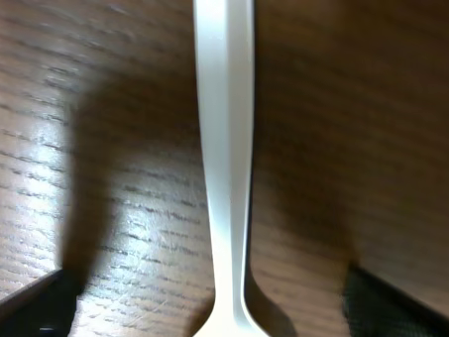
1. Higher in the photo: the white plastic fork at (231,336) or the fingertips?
the fingertips
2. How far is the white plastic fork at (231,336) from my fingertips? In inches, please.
0.7in
